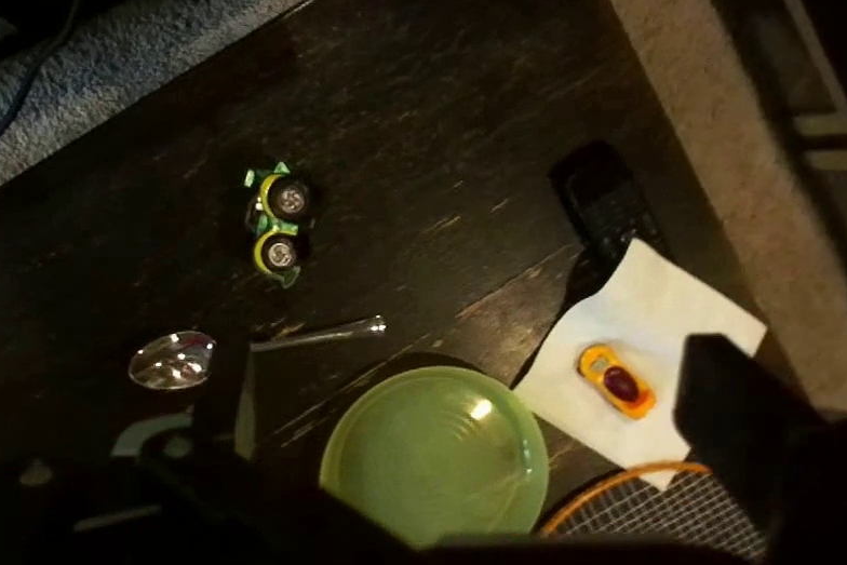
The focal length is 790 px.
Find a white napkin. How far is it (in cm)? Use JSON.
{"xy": [654, 305], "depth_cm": 62.7}
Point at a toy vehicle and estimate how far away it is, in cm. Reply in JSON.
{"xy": [620, 386], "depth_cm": 63.0}
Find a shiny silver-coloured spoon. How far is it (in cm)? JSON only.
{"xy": [169, 366], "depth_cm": 59.5}
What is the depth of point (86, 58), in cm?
94.3
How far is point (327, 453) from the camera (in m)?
0.61
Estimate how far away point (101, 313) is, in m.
0.59
